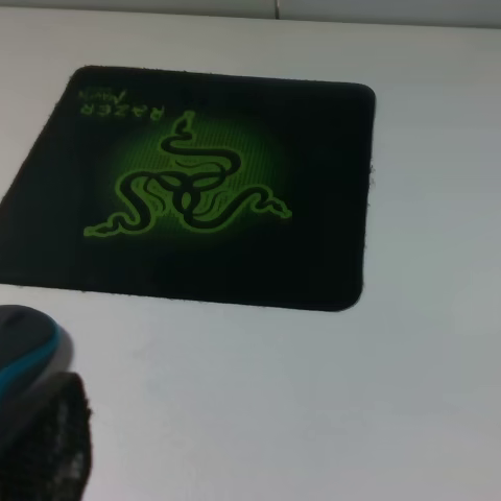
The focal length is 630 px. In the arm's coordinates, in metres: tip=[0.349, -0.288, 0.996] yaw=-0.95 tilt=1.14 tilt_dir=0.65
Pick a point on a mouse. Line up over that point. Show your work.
Mouse: pixel (12, 350)
Where the gripper would land: below the picture
Offset right in the picture ≈ -0.181 m
Offset up in the picture ≈ 0.156 m
Picture right, in the arm's axes = (cos(yaw), sin(yaw)) = (cos(-0.95), sin(-0.95)) = (0.582, -0.813)
Picture up, in the arm's axes = (-sin(yaw), cos(yaw)) = (0.813, 0.582)
Move = offset right × picture right + offset up × picture up = -0.181 × (0.582, -0.813) + 0.156 × (0.813, 0.582) = (0.021, 0.238) m
New position = tip + move = (0.349, -0.288) + (0.021, 0.238) = (0.370, -0.050) m
Length of the move = √(0.021² + 0.238²) = 0.239 m
Lined up already (within 0.02 m)? 0.239 ≥ 0.02, so no
